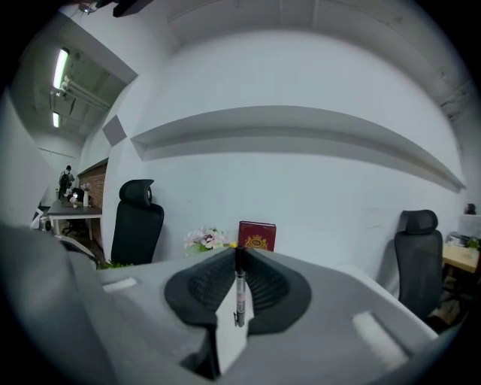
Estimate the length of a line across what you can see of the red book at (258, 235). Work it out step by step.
Actual span ≈ 14.8 cm
Endpoints: (239, 233), (274, 237)
Span in the image = √((274 - 239)² + (237 - 233)²) = 35 px
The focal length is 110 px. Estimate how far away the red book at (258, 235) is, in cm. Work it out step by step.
Depth = focal length · actual span / span in the image = 110 · 14.8 / 35 = 46.5 cm
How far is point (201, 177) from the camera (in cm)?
62.2
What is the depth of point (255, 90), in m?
0.428
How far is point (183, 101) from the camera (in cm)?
51.0
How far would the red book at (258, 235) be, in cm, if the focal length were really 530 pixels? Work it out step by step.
Depth = focal length · actual span / span in the image = 530 · 14.8 / 35 = 224.1 cm
